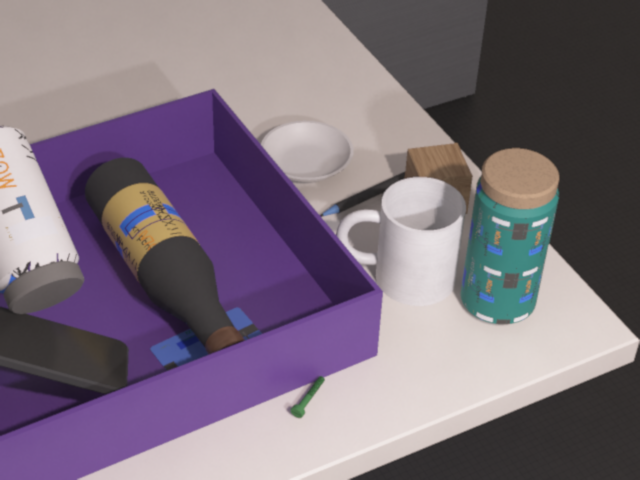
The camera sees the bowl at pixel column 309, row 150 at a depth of 1238 mm.
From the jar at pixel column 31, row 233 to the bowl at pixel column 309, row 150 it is 351 mm.
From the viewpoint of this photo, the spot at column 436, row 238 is 1043 mm away.
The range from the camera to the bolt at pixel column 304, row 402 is 1003 mm.
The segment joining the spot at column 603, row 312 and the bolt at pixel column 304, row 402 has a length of 279 mm.
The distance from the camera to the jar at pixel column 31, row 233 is 968 mm.
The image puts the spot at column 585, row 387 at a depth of 2081 mm.
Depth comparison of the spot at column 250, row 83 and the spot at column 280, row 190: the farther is the spot at column 250, row 83.
